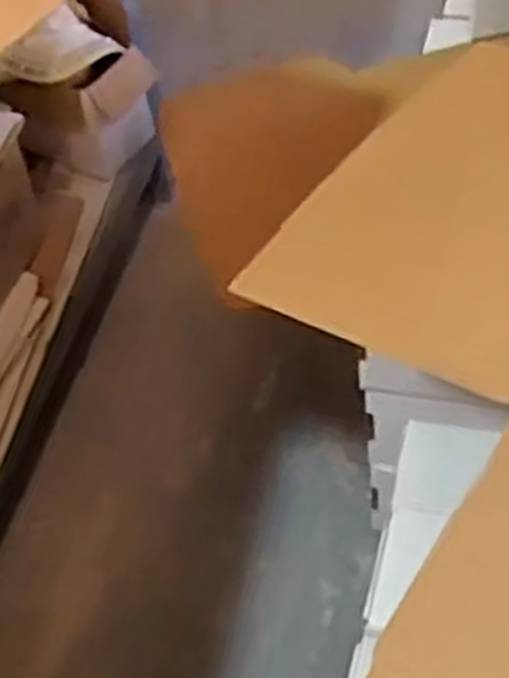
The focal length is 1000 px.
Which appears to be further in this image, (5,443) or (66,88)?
(66,88)

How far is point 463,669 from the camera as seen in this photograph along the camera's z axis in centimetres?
43.4

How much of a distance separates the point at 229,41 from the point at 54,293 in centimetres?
83.4

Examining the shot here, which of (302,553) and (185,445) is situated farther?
(185,445)

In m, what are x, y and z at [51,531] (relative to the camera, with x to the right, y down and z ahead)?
(-0.246, 0.233, 1.310)

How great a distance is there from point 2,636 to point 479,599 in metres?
0.907

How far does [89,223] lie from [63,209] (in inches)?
1.56

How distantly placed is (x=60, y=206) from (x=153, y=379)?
0.880 feet

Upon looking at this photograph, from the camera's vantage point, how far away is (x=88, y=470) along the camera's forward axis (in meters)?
1.337

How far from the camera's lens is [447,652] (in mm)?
439

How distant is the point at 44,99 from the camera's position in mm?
1337

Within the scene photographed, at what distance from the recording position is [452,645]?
0.439 metres

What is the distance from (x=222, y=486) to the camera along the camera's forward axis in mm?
1350

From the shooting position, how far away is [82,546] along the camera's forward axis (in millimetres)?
1294

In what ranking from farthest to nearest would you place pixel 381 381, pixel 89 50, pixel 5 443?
pixel 89 50 → pixel 5 443 → pixel 381 381

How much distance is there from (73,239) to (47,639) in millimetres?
507

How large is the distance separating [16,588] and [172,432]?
25.8 cm

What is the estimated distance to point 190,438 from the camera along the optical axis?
1355mm

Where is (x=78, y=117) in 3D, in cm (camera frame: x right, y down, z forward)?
(-23.5, -29.9, 135.6)

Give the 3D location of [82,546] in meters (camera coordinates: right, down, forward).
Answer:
(-0.206, 0.249, 1.294)

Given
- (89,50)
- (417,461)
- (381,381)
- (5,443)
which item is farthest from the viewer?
(89,50)

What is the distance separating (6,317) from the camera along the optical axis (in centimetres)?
129.6
